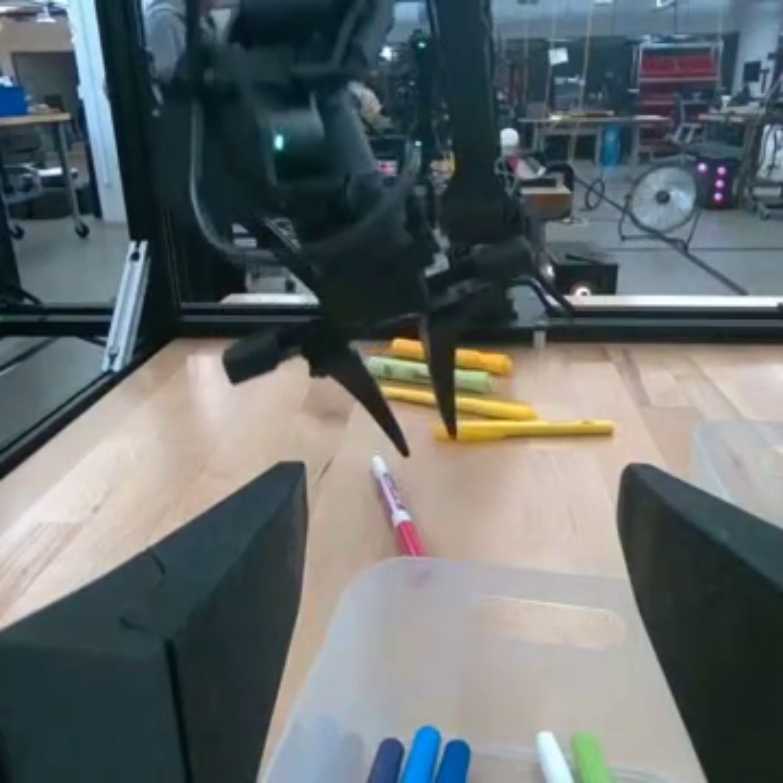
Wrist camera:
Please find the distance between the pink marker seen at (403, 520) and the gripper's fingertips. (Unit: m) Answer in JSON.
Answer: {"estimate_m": 0.333}
